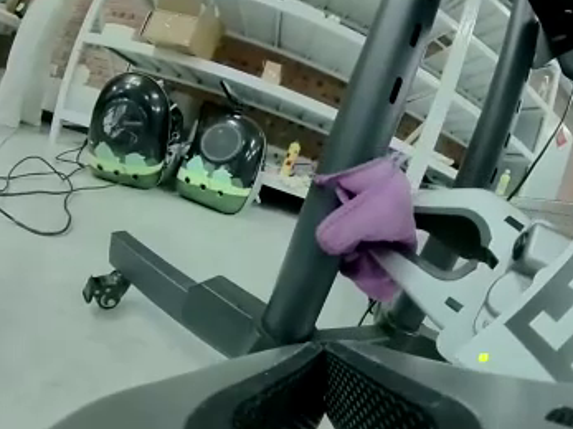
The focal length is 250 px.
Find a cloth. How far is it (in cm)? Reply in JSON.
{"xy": [367, 221], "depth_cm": 16.4}
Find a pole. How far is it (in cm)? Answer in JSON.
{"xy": [367, 104], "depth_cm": 17.3}
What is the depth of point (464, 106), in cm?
128.5
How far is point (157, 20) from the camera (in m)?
0.800
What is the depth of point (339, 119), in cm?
18.4
